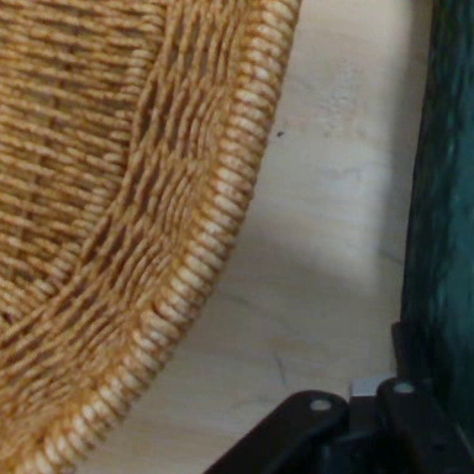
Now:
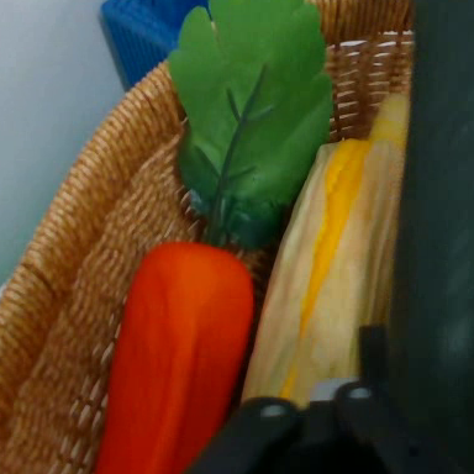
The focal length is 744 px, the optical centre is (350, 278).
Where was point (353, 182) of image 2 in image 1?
out of view
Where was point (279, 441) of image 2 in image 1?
on the gripper
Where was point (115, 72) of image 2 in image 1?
out of view
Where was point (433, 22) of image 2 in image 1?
out of view
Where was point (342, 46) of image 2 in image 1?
out of view
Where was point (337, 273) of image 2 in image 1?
out of view
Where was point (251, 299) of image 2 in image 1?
out of view
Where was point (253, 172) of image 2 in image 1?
out of view
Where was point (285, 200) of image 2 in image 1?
out of view
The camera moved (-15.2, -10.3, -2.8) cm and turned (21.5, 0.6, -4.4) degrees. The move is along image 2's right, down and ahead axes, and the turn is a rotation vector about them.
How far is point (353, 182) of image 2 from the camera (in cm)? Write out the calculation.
In image 1: out of view, so can't triangulate
Depth ≈ 27.1 cm
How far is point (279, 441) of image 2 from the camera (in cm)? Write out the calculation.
In image 1: it moves with the camera, so can't triangulate
Depth ≈ 13.2 cm
